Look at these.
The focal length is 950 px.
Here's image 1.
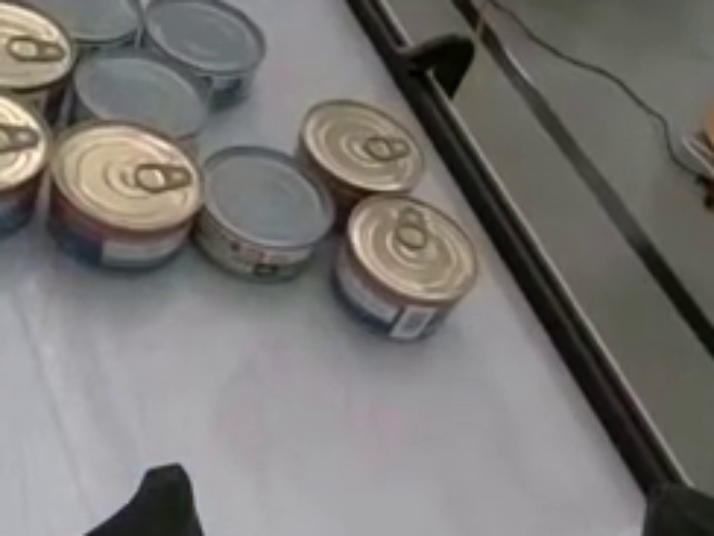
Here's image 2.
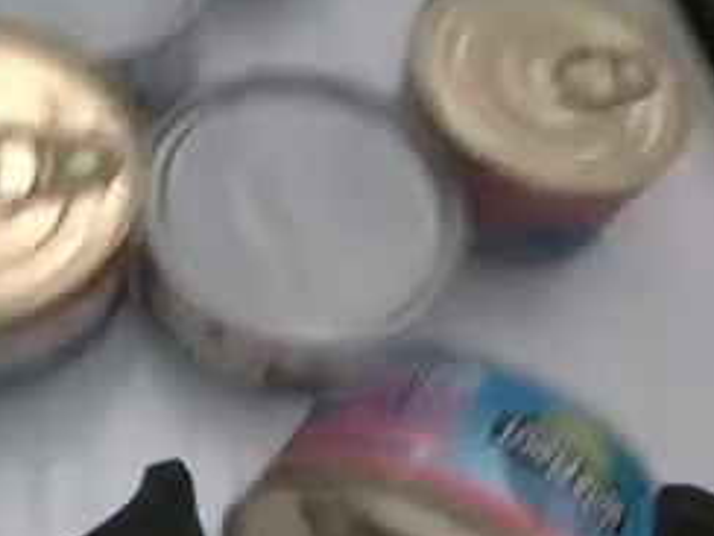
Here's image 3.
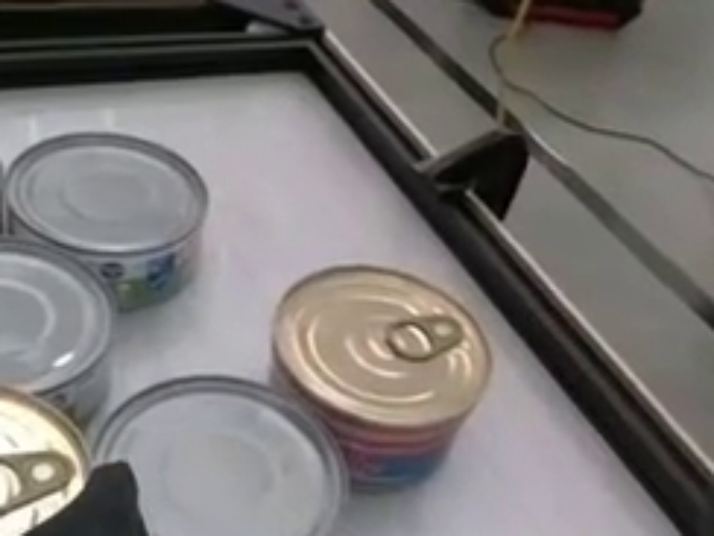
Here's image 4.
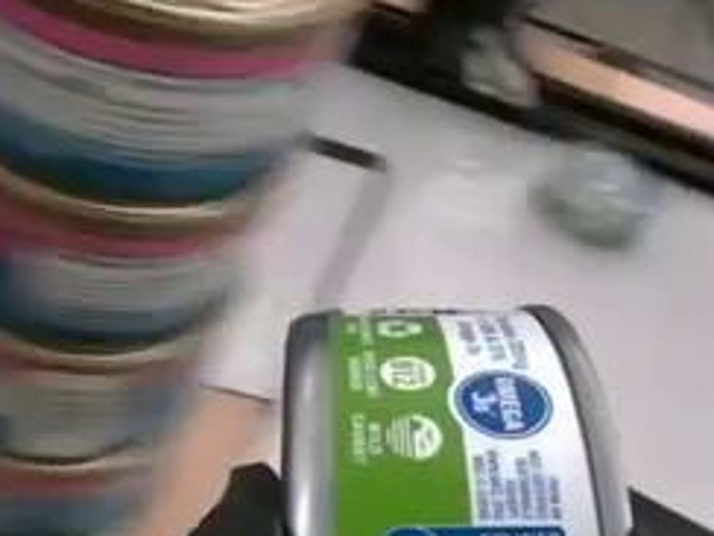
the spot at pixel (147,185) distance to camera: 17.4 cm.
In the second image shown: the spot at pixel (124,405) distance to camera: 24.0 cm.
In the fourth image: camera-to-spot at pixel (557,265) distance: 67.2 cm.
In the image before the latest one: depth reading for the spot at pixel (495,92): 250.1 cm.
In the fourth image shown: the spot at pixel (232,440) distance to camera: 43.1 cm.
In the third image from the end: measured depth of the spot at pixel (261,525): 18.6 cm.
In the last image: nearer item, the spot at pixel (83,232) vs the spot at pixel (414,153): The spot at pixel (83,232).
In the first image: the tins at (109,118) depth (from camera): 56.3 cm.
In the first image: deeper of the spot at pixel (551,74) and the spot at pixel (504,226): The spot at pixel (551,74).
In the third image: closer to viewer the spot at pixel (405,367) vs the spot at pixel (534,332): The spot at pixel (405,367).
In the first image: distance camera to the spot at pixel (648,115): 267.7 cm.
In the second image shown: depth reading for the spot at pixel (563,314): 28.6 cm.
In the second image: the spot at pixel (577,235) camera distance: 28.1 cm.
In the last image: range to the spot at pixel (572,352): 10.2 cm.
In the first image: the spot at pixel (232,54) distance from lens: 66.9 cm.
